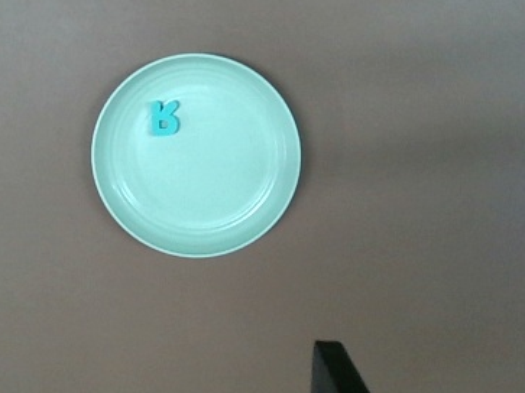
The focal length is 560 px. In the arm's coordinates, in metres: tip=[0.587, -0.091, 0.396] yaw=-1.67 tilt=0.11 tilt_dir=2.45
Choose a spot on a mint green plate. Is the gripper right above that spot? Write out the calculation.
Mint green plate: at (197, 172)
Going straight down, the gripper lands at: (197, 148)
Error right in the picture ≈ -0.001 m
Error up in the picture ≈ -0.024 m
Picture right, in the arm's axes = (cos(yaw), sin(yaw)) = (cos(-1.67), sin(-1.67)) = (-0.099, -0.995)
Picture up, in the arm's axes = (-sin(yaw), cos(yaw)) = (0.995, -0.099)
Move = error right · picture right + error up · picture up = -0.001 · (-0.099, -0.995) + (-0.024) · (0.995, -0.099) = (-0.024, 0.003) m
Goal = tip + move = (0.587, -0.091) + (-0.024, 0.003) = (0.563, -0.088) m
Distance to move = √((-0.024)² + 0.003²) = 0.024 m
Lined up (within 0.02 m)? 0.024 ≥ 0.02, so no
